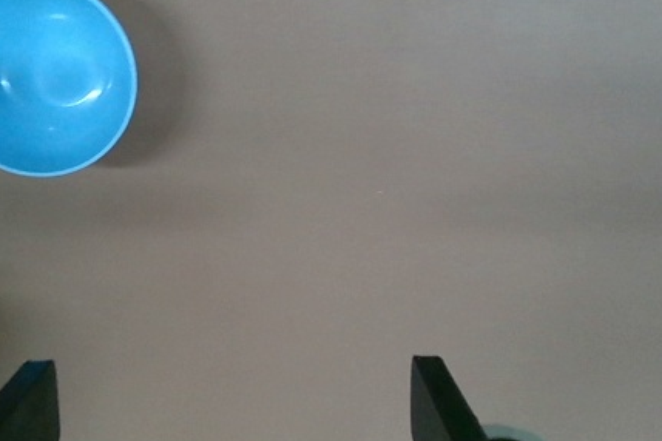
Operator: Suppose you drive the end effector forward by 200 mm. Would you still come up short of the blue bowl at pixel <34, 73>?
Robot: Yes.
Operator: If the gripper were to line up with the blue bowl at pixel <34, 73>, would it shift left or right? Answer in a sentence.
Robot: In this image, the blue bowl at pixel <34, 73> sits on the gripper's left.
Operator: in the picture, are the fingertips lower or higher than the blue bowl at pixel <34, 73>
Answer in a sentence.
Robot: The fingertips are lower in the picture.
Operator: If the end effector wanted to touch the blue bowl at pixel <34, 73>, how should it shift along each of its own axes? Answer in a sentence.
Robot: In the end effector's own frame, reaching the blue bowl at pixel <34, 73> takes a move of 166 mm to the left, 90 mm up and 281 mm forward.
